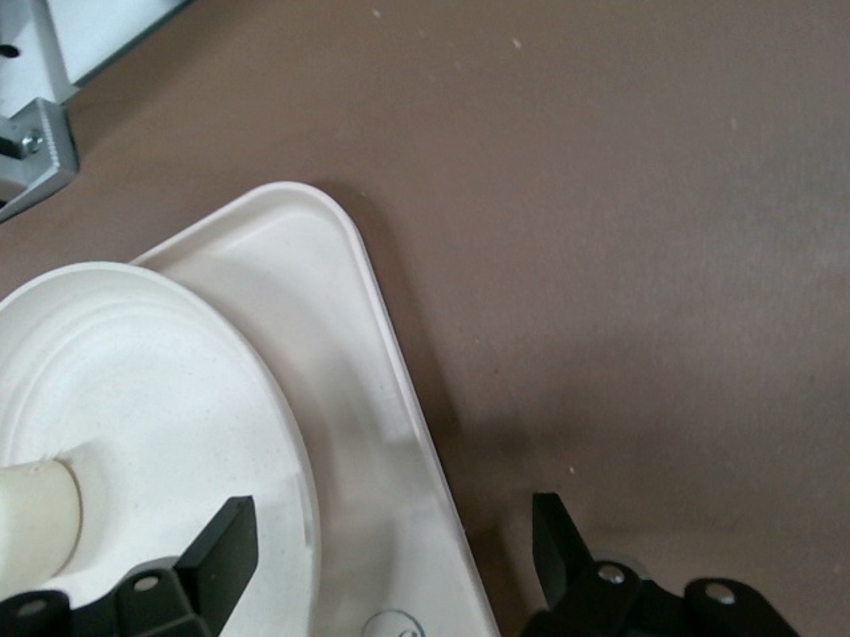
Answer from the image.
- Quick one: lateral offset from the jaws to the plate at pixel (148, 400)? Answer in cm.
= 10.6 left
- Tell me whether the bun at pixel (33, 519) sits left of the fingers. True or false?
= True.
- What's the gripper-frame vertical offset between the gripper's line and the bun at pixel (33, 519)? Answer in cm.
= 2.7 down
- What vertical jog, in the tool frame, puts the fingertips in line with the plate at pixel (148, 400)? Answer in cm.
= 2.1 up
- Robot, how far forward along the gripper's pointing direction is the bun at pixel (33, 519) from your fingertips? Answer in cm.
= 4.3
